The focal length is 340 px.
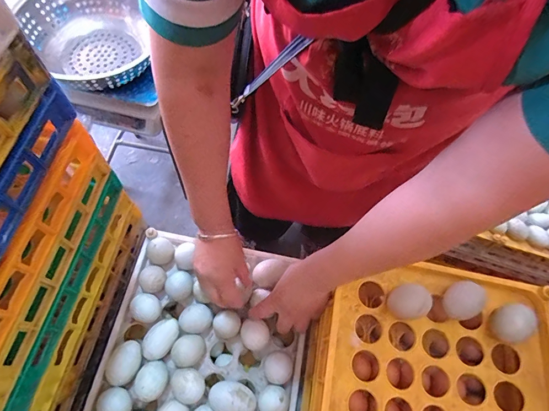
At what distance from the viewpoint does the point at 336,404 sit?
1.343ft

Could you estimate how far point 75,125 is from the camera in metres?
0.37

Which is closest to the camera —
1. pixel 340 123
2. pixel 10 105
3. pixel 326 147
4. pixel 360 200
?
pixel 10 105

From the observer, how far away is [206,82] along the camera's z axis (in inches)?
14.04

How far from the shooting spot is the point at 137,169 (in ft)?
3.94

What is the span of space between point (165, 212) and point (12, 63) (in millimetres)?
894

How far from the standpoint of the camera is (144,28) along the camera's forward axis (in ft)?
2.56

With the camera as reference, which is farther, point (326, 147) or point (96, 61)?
point (96, 61)

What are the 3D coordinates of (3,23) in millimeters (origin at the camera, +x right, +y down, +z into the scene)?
(-208, -139, 252)

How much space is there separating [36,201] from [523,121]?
16.93 inches

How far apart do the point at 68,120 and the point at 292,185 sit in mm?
391

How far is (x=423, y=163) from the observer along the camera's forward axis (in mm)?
501

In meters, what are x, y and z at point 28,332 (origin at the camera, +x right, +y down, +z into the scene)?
(-0.277, 0.143, 0.371)

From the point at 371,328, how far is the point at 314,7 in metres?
0.45

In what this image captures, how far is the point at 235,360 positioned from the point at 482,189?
42.5 centimetres

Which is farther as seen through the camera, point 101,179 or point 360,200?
point 360,200

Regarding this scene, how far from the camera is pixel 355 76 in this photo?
339 mm

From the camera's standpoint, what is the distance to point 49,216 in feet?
1.21

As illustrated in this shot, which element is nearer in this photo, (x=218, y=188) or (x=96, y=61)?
(x=218, y=188)

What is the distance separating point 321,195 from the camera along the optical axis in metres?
0.66

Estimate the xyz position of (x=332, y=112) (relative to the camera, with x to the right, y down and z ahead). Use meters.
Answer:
(0.070, -0.112, 0.410)

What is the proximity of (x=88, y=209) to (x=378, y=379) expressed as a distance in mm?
437

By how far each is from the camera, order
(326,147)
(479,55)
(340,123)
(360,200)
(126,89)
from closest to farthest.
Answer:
(479,55) → (340,123) → (326,147) → (360,200) → (126,89)
